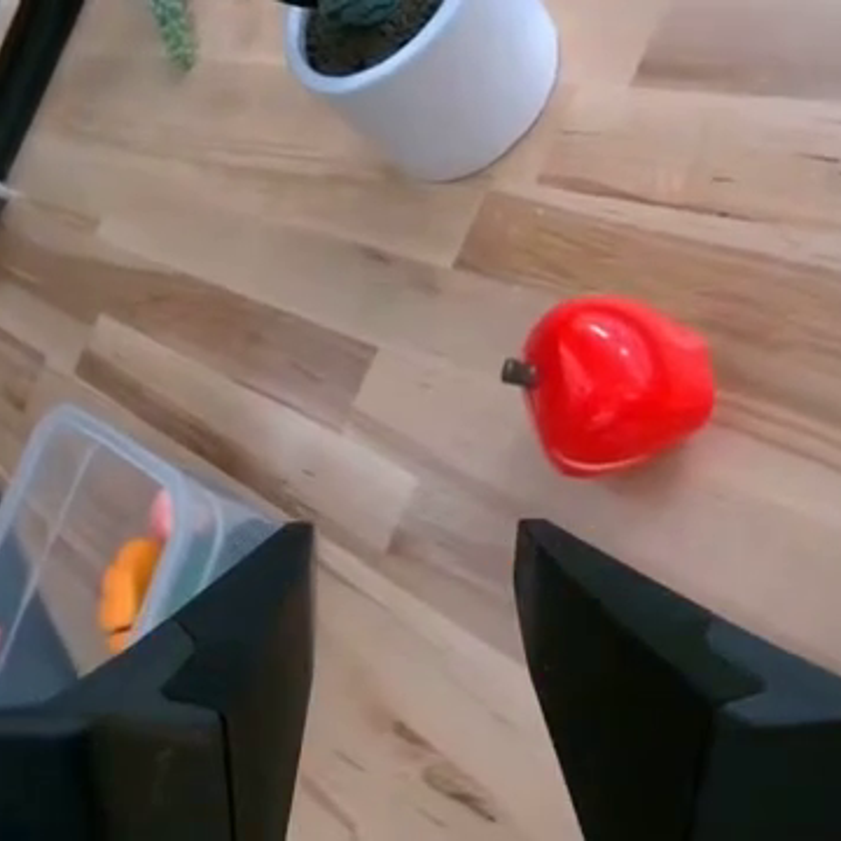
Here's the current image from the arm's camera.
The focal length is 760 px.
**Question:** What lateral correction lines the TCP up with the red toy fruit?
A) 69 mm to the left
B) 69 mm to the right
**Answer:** B) 69 mm to the right

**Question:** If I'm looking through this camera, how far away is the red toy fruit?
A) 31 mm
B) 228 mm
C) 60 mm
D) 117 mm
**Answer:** B) 228 mm

